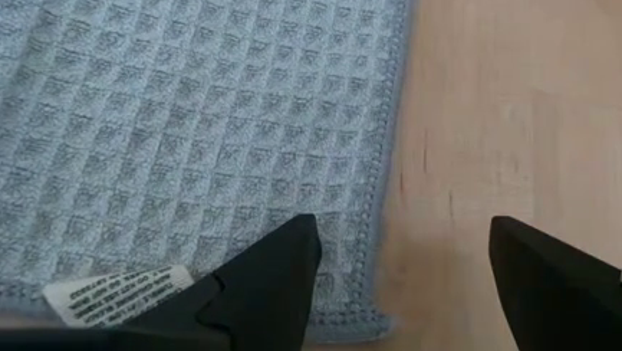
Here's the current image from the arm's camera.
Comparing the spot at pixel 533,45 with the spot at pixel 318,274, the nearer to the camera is the spot at pixel 318,274.
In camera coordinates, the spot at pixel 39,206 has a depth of 11 cm.
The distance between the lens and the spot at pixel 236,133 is 12 cm.
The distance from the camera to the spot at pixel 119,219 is 11 cm.
